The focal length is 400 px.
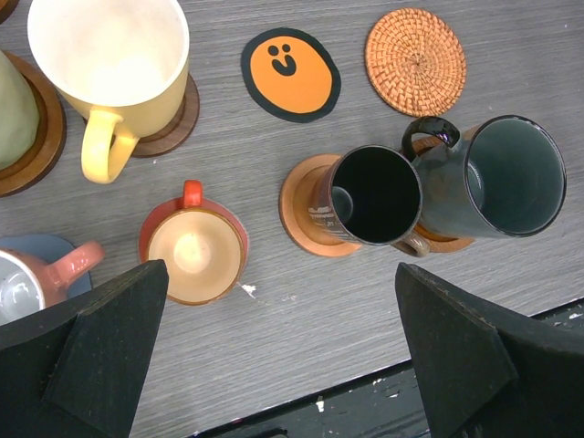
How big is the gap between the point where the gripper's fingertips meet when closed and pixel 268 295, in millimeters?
185

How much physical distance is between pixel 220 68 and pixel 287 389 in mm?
275

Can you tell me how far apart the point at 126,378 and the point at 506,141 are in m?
0.319

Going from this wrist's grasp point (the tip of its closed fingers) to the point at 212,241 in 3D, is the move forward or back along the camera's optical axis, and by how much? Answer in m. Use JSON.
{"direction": "forward", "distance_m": 0.114}

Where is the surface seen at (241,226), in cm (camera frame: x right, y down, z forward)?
(-4.2, 0.6, 32.3)

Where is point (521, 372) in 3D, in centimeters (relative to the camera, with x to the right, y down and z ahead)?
(4.1, 2.8, 7.1)

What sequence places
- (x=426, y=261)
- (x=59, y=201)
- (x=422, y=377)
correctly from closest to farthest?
(x=422, y=377) → (x=59, y=201) → (x=426, y=261)

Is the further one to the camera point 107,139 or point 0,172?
point 0,172

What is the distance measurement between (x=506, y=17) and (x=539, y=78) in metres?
0.073

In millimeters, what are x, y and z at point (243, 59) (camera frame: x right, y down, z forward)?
(-42, -136, 335)

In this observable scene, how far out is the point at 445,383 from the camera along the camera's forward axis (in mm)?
103

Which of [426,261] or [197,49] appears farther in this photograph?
[426,261]

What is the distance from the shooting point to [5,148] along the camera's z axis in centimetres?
24.5

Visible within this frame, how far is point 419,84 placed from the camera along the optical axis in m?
0.374

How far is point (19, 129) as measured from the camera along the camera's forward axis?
0.247 m

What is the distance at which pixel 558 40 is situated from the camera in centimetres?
43.1

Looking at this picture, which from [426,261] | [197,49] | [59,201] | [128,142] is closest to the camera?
[128,142]

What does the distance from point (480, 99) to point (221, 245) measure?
0.306 m

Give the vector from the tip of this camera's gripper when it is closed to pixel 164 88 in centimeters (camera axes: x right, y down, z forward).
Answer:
(-6.4, -8.9, 6.3)

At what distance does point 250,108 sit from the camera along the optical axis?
33.6 centimetres

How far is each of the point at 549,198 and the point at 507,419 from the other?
0.922 ft

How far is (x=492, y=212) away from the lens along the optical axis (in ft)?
1.167

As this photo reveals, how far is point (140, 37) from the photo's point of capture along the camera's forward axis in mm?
258

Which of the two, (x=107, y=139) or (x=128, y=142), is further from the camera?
(x=128, y=142)

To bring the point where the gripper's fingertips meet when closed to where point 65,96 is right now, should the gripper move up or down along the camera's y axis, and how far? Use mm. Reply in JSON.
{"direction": "up", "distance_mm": 84}

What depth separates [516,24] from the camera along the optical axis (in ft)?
1.370

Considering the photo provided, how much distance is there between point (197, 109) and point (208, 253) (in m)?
0.127
